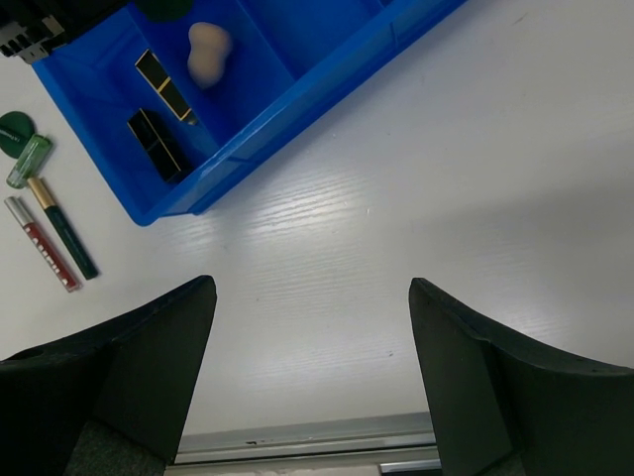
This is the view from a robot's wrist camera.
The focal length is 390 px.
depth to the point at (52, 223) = 0.434 meters
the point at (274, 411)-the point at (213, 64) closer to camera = The point at (213, 64)
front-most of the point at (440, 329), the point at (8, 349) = The point at (440, 329)
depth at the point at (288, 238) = 0.379 meters
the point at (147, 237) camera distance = 0.416 meters
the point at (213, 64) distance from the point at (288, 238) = 0.171 meters
